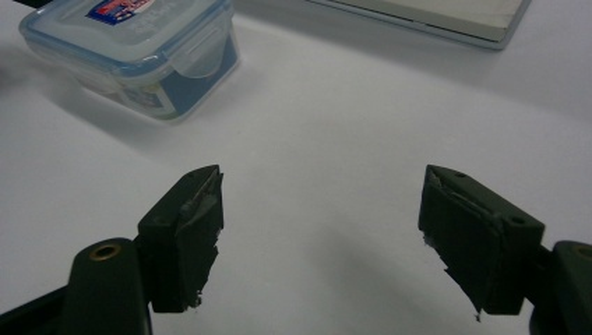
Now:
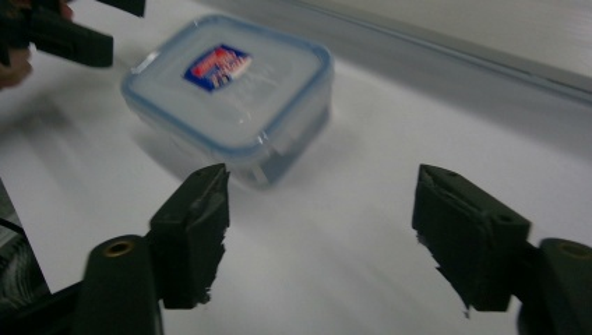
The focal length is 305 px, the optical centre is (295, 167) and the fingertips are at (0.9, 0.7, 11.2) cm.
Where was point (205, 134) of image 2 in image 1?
[105, 56]
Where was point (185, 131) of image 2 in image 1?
[84, 56]
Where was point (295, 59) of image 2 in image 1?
out of view
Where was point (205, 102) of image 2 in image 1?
[107, 32]
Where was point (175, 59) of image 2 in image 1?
[81, 1]
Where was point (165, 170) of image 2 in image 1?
[75, 116]
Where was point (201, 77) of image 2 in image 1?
[105, 14]
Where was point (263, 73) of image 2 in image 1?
[165, 8]
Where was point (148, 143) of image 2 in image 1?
[54, 90]
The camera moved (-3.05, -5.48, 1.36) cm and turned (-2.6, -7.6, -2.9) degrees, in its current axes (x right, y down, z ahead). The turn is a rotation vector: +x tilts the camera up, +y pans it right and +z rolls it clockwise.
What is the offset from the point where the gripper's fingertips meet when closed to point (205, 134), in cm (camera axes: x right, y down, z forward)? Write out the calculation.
Same point in image 1: (105, 56)
Lens distortion: small
Without the rotation = (105, 56) rotated by (2.6, 7.6, 2.9) degrees = (160, 40)
Shift in y = 40 − 134 = -94 px
Pixels from centre = 40 − 167 = -127 px
Depth = (focal length × move down − pixels from centre × move ahead) / shift = (305 × (-5.48) − (-127) × 1.36) / (-94) = (-1671.4 − (-172.72)) / (-94) = -1498.68 / (-94) = 15.9 cm
Right of the camera = (x − centre x) × depth / focal length = (205 − 295) × 15.9 / 305 = -4.7 cm
Down from the camera = (y − centre y) × depth / focal length = (134 − 167) × 15.9 / 305 = -1.7 cm
From the fingertips = (right, down, depth) − fingertips = (-4.7, -1.7, 15.9) − (0.9, 0.7, 11.2) = (-5.6, -2.4, 4.7) cm
Between the fingers? no
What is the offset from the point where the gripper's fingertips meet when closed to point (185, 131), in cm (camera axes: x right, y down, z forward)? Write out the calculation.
Same point in image 1: (84, 56)
Lens distortion: small
Without the rotation = (84, 56) rotated by (2.6, 7.6, 2.9) degrees = (142, 40)
Shift in y = 40 − 131 = -91 px
Pixels from centre = 40 − 167 = -127 px
Depth = (focal length × move down − pixels from centre × move ahead) / shift = (305 × (-5.48) − (-127) × 1.36) / (-91) = (-1671.4 − (-172.72)) / (-91) = -1498.68 / (-91) = 16.5 cm
Right of the camera = (x − centre x) × depth / focal length = (185 − 295) × 16.5 / 305 = -6.0 cm
Down from the camera = (y − centre y) × depth / focal length = (131 − 167) × 16.5 / 305 = -1.9 cm
From the fingertips = (right, down, depth) − fingertips = (-6.0, -1.9, 16.5) − (0.9, 0.7, 11.2) = (-6.9, -2.6, 5.3) cm
Between the fingers? no
